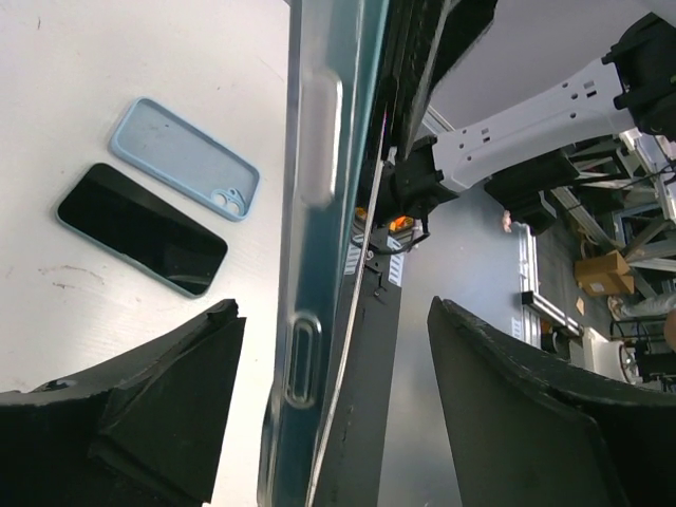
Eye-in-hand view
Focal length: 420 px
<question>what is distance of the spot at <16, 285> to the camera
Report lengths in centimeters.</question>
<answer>About 31.3 cm.</answer>
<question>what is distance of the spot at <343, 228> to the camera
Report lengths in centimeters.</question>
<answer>About 7.2 cm.</answer>
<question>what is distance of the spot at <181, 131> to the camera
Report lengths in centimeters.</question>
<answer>About 43.3 cm.</answer>
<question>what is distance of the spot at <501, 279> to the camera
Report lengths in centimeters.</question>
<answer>About 82.4 cm.</answer>
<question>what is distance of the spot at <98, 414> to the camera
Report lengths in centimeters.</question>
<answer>About 6.1 cm.</answer>
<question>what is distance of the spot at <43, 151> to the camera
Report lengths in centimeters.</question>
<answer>About 34.6 cm.</answer>
